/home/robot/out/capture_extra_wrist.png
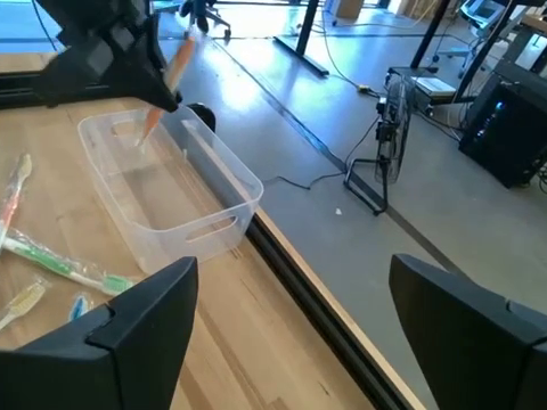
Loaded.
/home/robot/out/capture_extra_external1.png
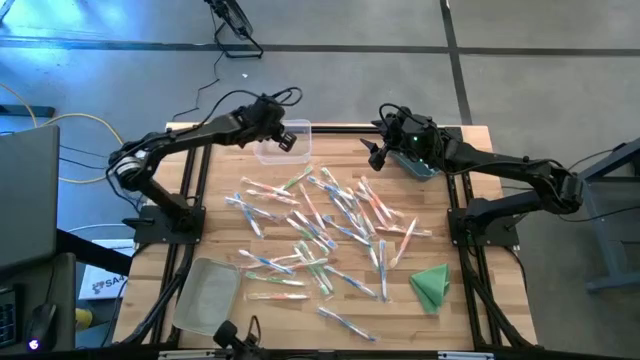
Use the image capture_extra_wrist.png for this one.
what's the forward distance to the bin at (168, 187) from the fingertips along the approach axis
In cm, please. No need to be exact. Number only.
36
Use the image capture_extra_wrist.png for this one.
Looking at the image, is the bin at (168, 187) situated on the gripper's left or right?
left
